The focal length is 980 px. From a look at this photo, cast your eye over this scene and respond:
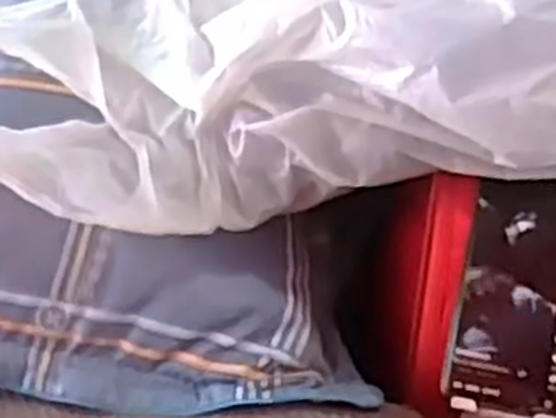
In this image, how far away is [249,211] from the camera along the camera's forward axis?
2.075 ft

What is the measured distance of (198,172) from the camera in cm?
62.1

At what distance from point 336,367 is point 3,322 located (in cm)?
22.8

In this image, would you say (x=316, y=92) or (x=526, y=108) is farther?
(x=316, y=92)

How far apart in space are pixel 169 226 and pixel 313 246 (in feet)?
0.707

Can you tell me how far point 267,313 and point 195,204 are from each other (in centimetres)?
10.2

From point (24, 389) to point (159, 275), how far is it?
113 mm

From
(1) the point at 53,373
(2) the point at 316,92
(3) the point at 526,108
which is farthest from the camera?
(1) the point at 53,373

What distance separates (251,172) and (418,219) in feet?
0.437

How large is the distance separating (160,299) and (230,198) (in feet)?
0.288

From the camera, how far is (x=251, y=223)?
63.8cm

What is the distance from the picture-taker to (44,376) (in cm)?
67.0

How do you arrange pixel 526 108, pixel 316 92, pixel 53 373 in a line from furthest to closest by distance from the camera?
pixel 53 373
pixel 316 92
pixel 526 108

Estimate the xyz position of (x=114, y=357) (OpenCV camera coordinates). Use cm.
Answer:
(-10.7, 9.7, 67.6)

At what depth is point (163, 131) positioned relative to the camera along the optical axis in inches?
24.49

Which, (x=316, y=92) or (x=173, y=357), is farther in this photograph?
(x=173, y=357)

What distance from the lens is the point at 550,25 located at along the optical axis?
501mm

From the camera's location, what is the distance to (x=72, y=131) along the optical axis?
2.136ft

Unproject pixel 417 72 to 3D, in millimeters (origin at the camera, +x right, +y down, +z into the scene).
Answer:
(76, -75, 533)

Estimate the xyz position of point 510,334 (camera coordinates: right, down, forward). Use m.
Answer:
(0.146, 0.079, 0.617)

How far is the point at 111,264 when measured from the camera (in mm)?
661

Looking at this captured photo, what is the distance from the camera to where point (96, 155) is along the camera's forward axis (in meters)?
0.641
